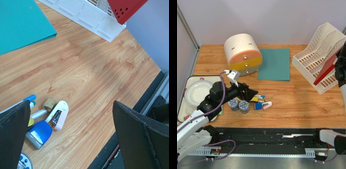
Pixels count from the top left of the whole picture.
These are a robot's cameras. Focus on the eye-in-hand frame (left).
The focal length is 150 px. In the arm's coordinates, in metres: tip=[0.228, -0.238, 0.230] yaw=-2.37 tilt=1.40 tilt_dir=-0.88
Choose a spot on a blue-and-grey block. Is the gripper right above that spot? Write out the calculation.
Blue-and-grey block: at (39, 131)
Going straight down, the gripper lands at: (30, 138)
Offset right in the picture ≈ 0.016 m
Offset up in the picture ≈ 0.016 m
Picture right, in the arm's axes = (cos(yaw), sin(yaw)) = (cos(-2.37), sin(-2.37)) = (-0.717, -0.697)
Picture up, in the arm's axes = (-sin(yaw), cos(yaw)) = (0.697, -0.717)
Move = offset right × picture right + offset up × picture up = 0.016 × (-0.717, -0.697) + 0.016 × (0.697, -0.717) = (0.000, -0.023) m
Target = tip + move = (0.228, -0.238) + (0.000, -0.023) = (0.228, -0.261) m
Length of the move = √(0.000² + (-0.023)²) = 0.023 m
Lined up (within 0.02 m)? 0.023 ≥ 0.02, so no
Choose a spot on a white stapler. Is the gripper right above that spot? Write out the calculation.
White stapler: at (58, 114)
Going straight down, the gripper lands at: (30, 138)
Offset right in the picture ≈ 0.056 m
Offset up in the picture ≈ 0.059 m
Picture right, in the arm's axes = (cos(yaw), sin(yaw)) = (cos(-2.37), sin(-2.37)) = (-0.717, -0.697)
Picture up, in the arm's axes = (-sin(yaw), cos(yaw)) = (0.697, -0.717)
Move = offset right × picture right + offset up × picture up = 0.056 × (-0.717, -0.697) + 0.059 × (0.697, -0.717) = (0.001, -0.081) m
Target = tip + move = (0.228, -0.238) + (0.001, -0.081) = (0.229, -0.319) m
Length of the move = √(0.001² + (-0.081)²) = 0.081 m
Lined up (within 0.02 m)? 0.081 ≥ 0.02, so no
